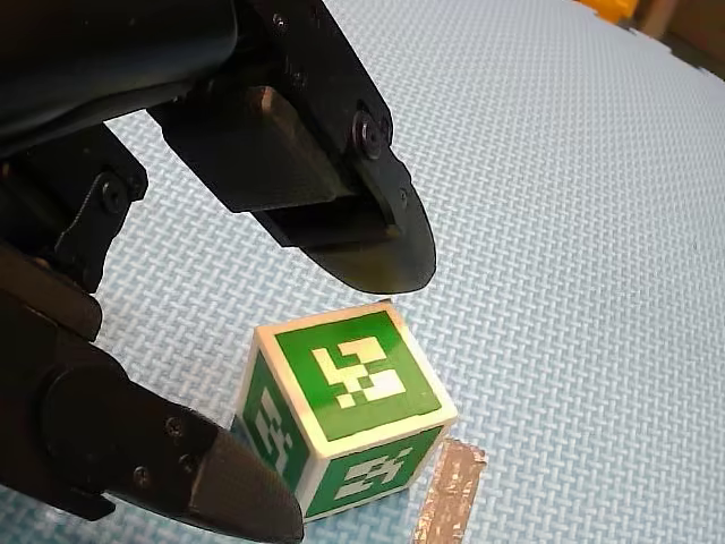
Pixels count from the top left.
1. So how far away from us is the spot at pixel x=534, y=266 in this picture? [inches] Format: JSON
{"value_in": 9.8}
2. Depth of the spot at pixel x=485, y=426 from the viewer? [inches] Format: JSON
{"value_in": 7.8}
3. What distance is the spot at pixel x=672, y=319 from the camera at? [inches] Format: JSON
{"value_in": 9.7}
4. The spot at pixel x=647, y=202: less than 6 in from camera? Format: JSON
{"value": false}
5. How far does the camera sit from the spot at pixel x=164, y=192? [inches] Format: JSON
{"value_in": 9.3}
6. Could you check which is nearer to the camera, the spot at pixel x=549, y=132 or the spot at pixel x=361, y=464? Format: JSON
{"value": "spot at pixel x=361, y=464"}
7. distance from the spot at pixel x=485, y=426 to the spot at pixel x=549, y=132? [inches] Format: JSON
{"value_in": 6.7}
